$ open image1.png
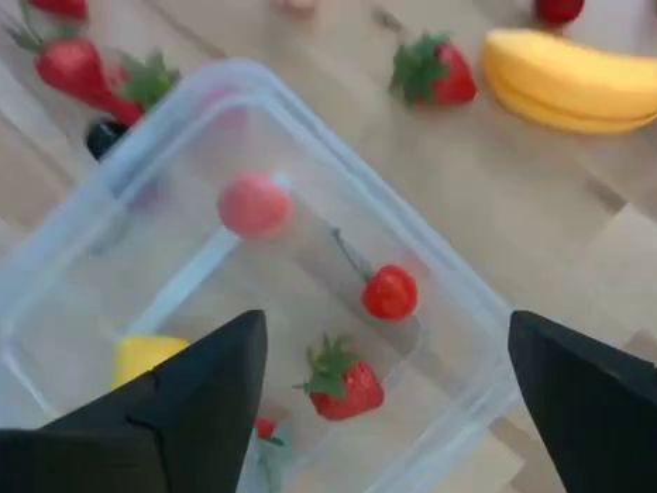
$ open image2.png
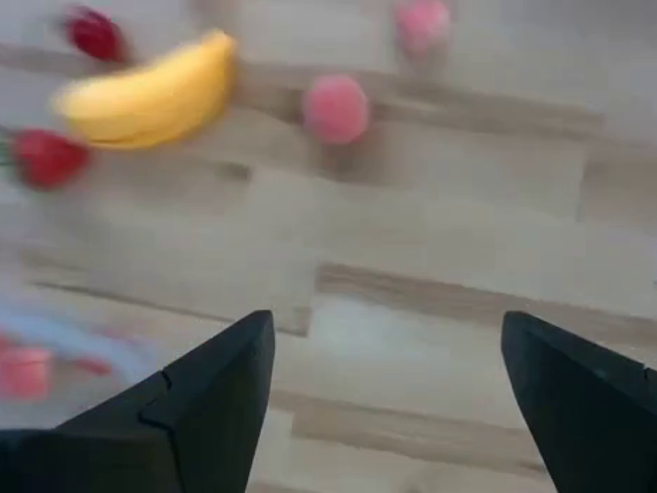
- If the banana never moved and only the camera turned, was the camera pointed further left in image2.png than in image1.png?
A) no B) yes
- A
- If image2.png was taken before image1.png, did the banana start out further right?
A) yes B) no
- B
